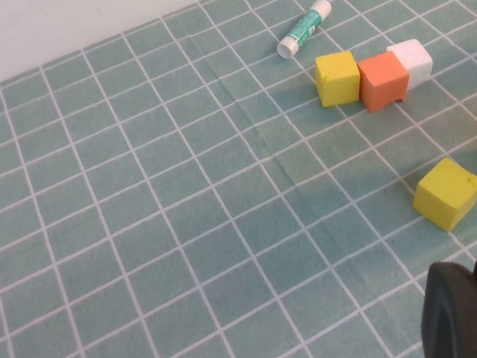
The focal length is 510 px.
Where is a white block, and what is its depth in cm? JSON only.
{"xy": [410, 52], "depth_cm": 48.0}
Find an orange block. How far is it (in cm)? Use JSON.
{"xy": [384, 76], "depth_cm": 45.6}
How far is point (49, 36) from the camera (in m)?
0.548
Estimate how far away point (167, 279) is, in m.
0.401
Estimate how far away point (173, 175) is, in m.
0.459
